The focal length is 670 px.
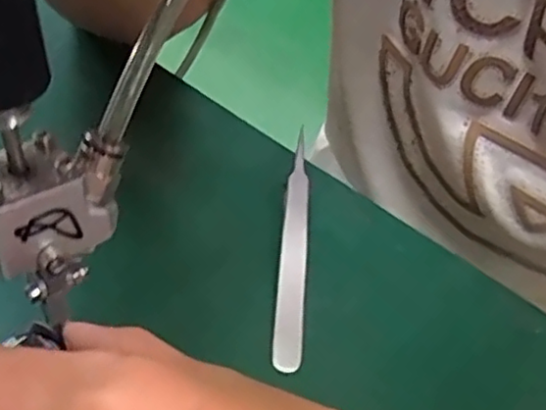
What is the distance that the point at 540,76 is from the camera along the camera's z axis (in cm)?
26.4

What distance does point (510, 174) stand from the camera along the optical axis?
0.946 feet

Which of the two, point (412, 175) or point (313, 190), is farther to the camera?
point (412, 175)

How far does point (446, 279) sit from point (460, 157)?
2.67 inches

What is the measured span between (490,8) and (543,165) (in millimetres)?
69

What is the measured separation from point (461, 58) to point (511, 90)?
0.081ft

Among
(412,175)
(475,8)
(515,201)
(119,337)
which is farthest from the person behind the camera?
(412,175)

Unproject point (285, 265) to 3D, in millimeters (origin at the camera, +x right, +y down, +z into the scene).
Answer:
(5, 22, 238)

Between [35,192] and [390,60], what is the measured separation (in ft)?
0.682

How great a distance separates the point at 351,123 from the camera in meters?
0.356

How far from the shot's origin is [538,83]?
267mm

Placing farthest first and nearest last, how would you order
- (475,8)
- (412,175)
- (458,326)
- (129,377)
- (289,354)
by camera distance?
(412,175)
(475,8)
(458,326)
(289,354)
(129,377)

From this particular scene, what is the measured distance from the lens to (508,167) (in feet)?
0.945

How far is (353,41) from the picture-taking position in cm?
32.8

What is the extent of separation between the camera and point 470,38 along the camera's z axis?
272mm

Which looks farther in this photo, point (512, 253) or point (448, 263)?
point (512, 253)

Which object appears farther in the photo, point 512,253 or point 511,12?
point 512,253

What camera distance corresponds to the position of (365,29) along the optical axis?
1.050 feet

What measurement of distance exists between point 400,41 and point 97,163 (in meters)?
0.185

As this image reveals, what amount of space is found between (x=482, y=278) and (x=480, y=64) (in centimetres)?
8.9

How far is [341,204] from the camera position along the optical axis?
0.875 feet

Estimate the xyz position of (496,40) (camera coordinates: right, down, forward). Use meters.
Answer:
(0.089, -0.065, 0.269)

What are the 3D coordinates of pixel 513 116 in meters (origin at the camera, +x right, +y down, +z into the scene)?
(0.100, -0.037, 0.282)
